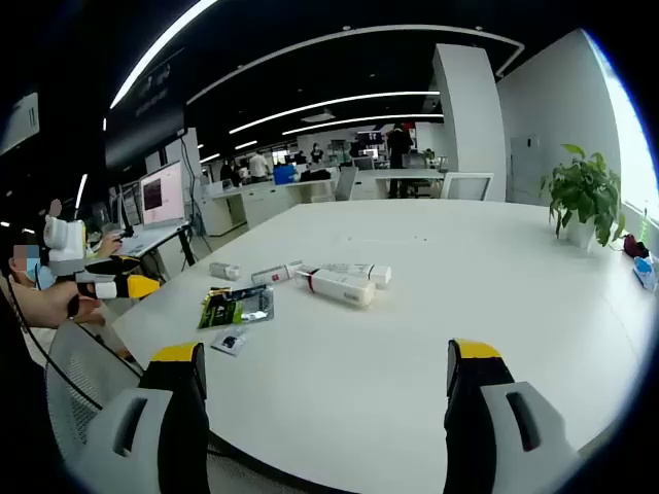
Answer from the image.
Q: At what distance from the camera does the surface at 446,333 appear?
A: 0.9 feet
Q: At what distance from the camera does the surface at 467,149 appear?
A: 6.8 feet
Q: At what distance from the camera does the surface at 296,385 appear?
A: 0.8 feet
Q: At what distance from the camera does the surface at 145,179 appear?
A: 2.3 feet
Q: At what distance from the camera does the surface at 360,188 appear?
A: 7.9 feet
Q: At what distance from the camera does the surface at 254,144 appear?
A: 18.0 feet
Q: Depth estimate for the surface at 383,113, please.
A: 16.0 feet
